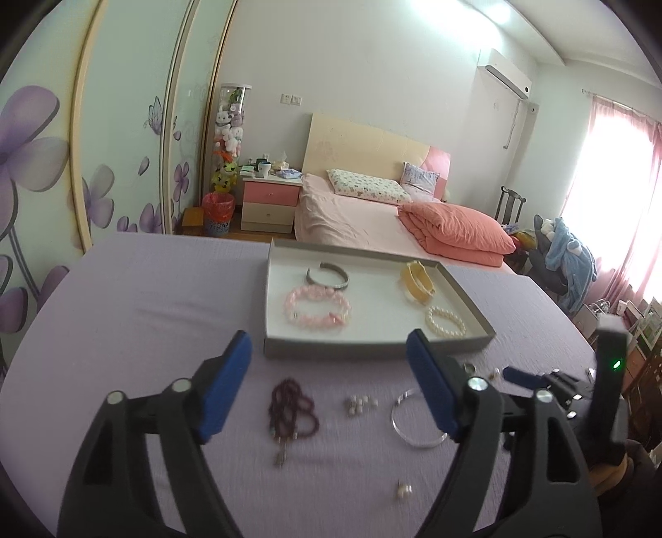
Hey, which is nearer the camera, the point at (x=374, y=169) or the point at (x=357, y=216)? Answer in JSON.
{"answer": "point at (x=357, y=216)"}
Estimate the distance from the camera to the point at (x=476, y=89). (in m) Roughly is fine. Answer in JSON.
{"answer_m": 1.9}
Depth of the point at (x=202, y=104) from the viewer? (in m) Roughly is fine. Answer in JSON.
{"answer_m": 1.5}
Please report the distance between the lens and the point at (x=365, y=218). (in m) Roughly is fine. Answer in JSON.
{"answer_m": 1.6}
